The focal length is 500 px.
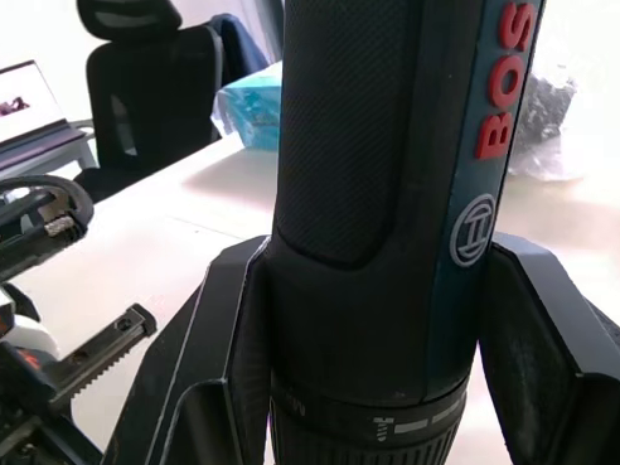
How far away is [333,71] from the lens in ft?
0.21

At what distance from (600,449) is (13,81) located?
163.1 centimetres

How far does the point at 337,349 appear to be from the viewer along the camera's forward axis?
0.249 ft

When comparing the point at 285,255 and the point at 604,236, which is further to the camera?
the point at 604,236

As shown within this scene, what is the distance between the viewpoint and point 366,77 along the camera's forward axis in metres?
0.06

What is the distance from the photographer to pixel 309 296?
0.07m

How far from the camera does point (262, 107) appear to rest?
64.1cm

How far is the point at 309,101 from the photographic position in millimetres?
67

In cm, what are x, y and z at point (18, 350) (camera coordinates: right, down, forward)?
(-9.6, 3.9, 16.3)

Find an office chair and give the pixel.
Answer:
(156,72)

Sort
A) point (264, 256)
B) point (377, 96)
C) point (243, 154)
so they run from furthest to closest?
1. point (243, 154)
2. point (264, 256)
3. point (377, 96)

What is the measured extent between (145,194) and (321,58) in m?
0.63

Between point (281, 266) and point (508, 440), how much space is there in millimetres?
43

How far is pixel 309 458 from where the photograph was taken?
0.09 meters

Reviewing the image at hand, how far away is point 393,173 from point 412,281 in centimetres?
1.6

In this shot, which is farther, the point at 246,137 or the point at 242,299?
the point at 246,137

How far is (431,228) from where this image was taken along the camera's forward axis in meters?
0.07

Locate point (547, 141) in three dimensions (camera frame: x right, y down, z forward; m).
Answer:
(0.195, -0.074, 0.394)
